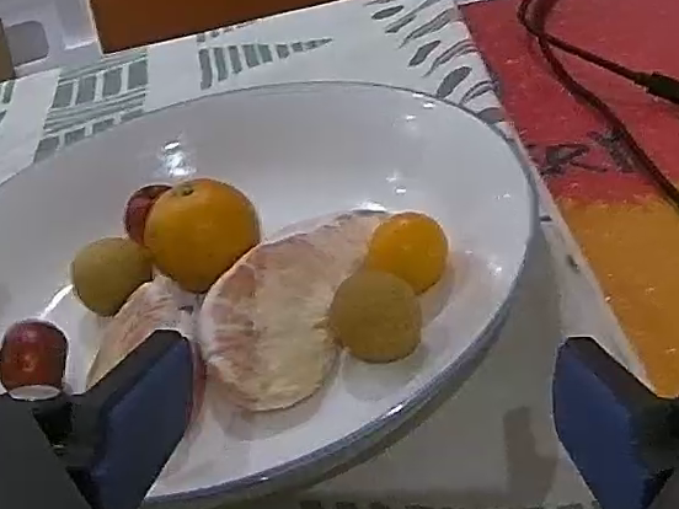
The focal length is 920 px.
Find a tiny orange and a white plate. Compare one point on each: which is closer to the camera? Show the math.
Tiny orange: pixel (413, 250), depth ≈ 27.0 cm
White plate: pixel (325, 149), depth ≈ 33.4 cm
Comparison: 27.0 < 33.4
Closer to the camera: tiny orange
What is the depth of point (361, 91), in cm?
33.7
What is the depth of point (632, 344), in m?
0.255
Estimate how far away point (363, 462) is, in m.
0.228
